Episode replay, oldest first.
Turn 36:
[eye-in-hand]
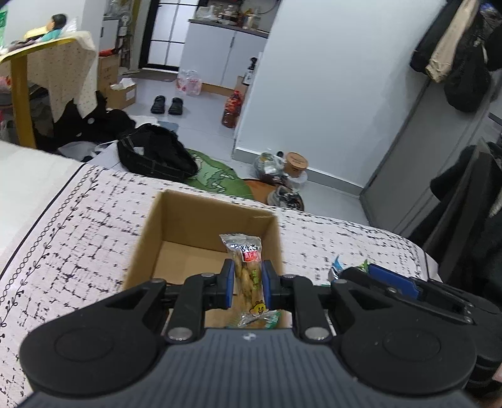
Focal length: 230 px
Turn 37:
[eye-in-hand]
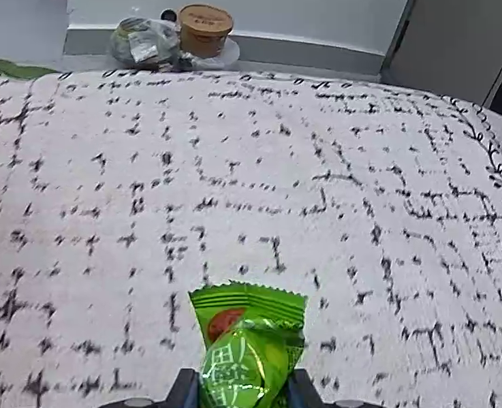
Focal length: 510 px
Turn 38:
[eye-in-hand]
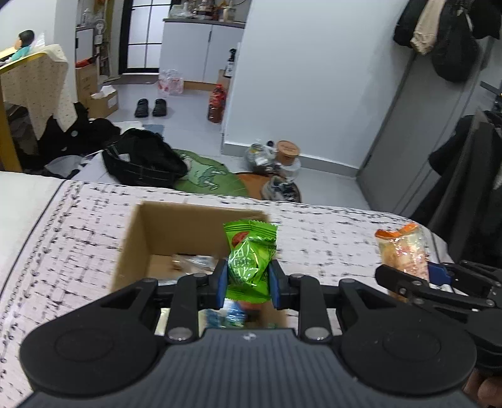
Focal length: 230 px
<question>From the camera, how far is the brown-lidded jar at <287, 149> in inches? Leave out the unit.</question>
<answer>48.2</answer>
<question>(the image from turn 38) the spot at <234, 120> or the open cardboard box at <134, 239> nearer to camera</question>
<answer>open cardboard box at <134, 239></answer>
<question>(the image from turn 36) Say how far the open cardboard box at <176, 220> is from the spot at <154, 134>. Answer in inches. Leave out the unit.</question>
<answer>32.2</answer>
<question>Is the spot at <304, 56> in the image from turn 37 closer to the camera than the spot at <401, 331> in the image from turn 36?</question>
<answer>no</answer>
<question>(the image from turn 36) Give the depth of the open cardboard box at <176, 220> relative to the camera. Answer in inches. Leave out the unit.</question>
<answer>12.1</answer>
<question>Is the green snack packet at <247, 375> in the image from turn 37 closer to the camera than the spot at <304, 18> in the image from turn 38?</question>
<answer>yes</answer>
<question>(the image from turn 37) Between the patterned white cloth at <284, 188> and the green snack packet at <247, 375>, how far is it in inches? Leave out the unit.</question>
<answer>7.5</answer>
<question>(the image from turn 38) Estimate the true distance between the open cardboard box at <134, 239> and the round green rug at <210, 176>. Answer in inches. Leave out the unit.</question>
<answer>38.2</answer>
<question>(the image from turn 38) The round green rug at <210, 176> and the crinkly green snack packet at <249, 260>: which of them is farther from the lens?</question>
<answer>round green rug</answer>
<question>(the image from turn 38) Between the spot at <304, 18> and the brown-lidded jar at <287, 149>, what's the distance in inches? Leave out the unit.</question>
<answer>28.4</answer>
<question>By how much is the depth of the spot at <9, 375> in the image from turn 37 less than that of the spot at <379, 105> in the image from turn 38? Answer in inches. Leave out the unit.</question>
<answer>36.7</answer>
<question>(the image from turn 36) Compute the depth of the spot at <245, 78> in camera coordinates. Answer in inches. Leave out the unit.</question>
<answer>55.3</answer>
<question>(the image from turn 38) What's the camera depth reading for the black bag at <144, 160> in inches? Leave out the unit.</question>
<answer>35.5</answer>
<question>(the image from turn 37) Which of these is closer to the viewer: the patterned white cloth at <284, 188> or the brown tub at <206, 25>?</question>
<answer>patterned white cloth</answer>
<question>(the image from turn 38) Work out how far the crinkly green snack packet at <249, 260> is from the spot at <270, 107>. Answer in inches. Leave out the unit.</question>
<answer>47.8</answer>
